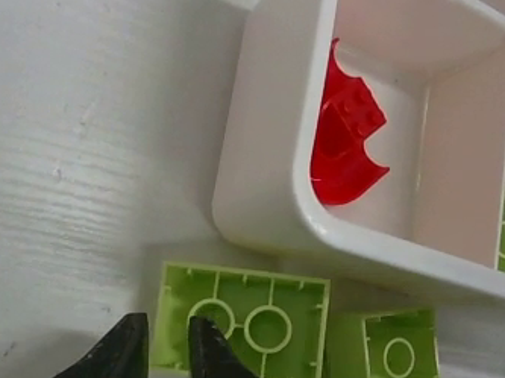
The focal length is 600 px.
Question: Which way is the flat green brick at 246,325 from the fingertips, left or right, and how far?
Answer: Right by 1.9 cm

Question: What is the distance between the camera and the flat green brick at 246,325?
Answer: 16.2 cm

